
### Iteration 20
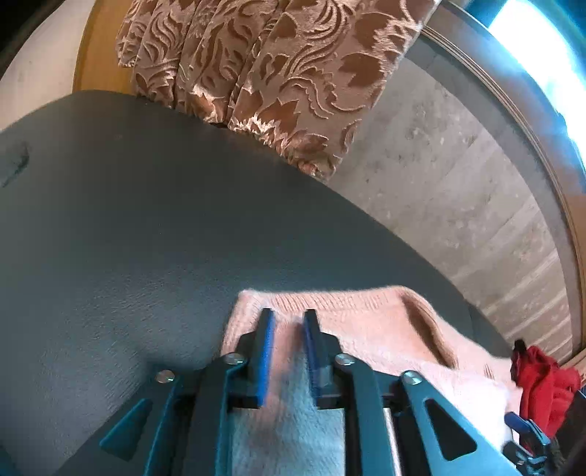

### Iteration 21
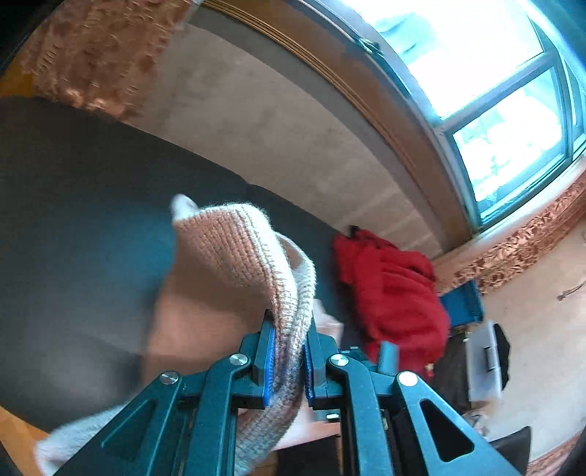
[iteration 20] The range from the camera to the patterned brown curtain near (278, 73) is 18.7 cm.
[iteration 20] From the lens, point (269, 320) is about 10.7 cm away.
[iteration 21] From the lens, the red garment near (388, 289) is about 56.0 cm away.
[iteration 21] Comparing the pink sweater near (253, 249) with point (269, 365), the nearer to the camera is point (269, 365).
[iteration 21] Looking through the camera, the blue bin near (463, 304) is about 87.3 cm away.
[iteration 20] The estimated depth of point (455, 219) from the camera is 33.8 cm.
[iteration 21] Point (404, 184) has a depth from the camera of 68.4 cm.
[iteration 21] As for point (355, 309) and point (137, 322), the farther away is point (355, 309).
